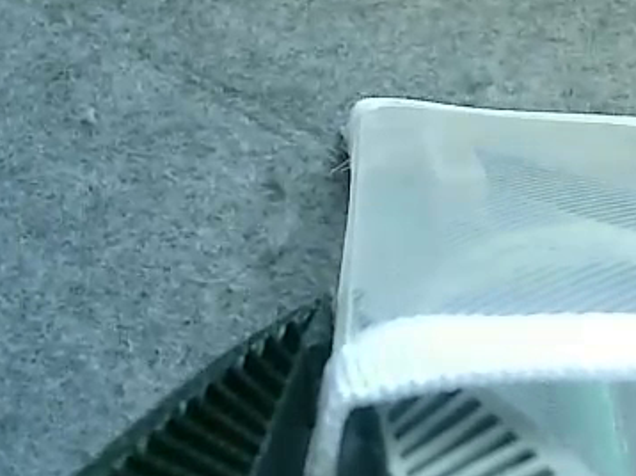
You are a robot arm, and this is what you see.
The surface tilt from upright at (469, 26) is 90 deg.
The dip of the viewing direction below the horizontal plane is 73 deg.
